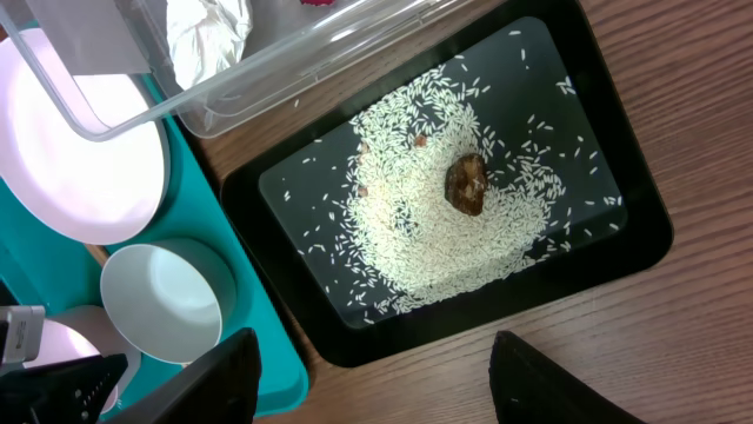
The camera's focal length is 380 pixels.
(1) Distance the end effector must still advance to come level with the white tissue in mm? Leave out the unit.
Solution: 204
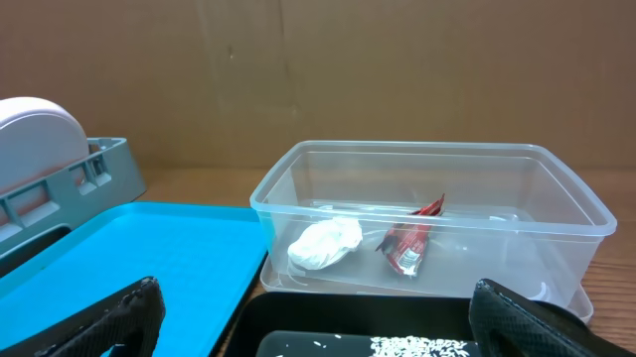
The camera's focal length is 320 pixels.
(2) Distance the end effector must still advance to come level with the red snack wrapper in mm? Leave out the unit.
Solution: 177
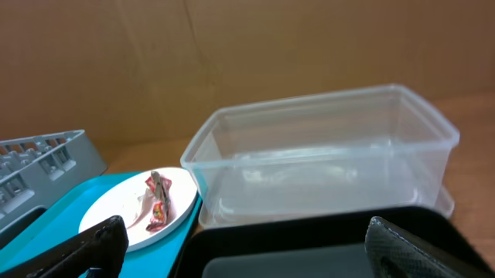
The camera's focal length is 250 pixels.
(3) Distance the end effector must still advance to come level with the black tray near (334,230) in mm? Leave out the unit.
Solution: 137
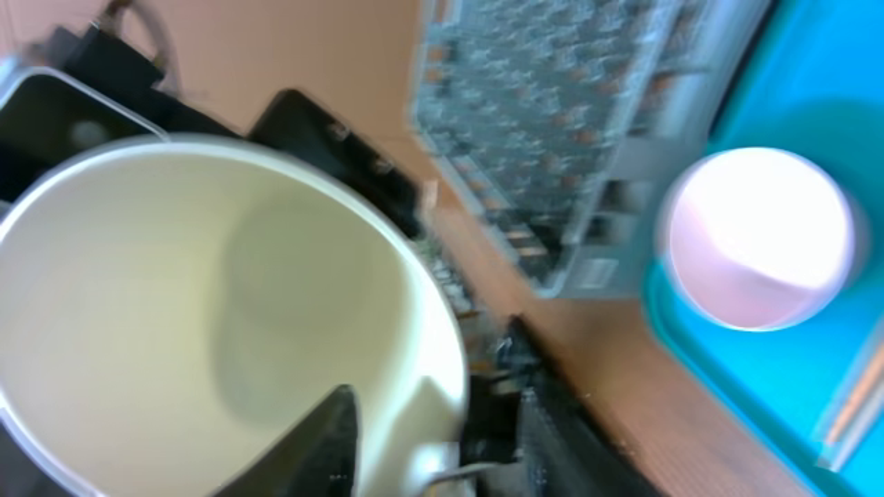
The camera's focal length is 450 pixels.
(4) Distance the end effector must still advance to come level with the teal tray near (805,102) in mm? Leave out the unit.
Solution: 241
